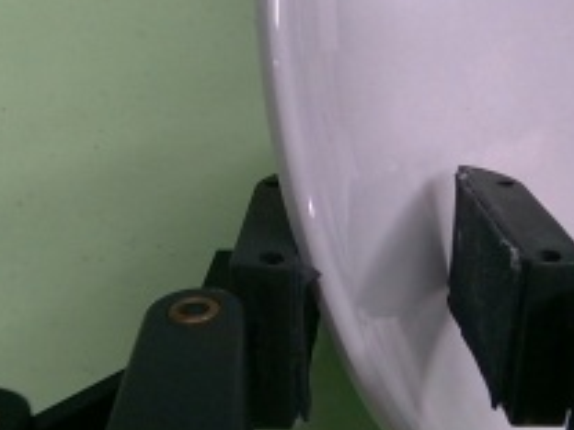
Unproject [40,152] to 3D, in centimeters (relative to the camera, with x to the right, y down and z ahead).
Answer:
(-5.2, -1.3, 13.2)

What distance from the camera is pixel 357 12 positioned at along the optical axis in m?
0.100

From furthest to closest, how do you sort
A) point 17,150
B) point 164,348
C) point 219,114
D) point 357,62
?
1. point 219,114
2. point 17,150
3. point 357,62
4. point 164,348

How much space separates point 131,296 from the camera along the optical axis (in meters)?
0.125

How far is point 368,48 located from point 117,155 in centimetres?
6.5

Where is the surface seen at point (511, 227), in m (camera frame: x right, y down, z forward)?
(0.033, 0.002, 0.085)

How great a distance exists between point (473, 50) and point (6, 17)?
10.7cm

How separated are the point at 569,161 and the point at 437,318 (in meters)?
0.080

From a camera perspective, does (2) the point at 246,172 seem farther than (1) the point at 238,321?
Yes

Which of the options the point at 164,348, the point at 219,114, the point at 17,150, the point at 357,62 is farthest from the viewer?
the point at 219,114

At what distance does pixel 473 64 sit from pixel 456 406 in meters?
0.074

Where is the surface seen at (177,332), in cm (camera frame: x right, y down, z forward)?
(-1.2, 1.3, 7.0)

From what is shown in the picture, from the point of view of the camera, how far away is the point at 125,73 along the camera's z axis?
148 millimetres

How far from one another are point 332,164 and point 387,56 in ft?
0.088

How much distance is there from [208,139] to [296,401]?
80 mm

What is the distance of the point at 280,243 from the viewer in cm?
8.6

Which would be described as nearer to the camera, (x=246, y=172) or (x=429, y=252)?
(x=429, y=252)

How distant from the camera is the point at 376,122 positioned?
103 mm

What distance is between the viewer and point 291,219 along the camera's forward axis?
0.278 feet

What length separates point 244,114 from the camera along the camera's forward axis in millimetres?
155

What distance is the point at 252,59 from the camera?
0.540ft

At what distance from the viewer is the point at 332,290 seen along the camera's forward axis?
86 millimetres

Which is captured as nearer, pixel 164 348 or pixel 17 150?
pixel 164 348
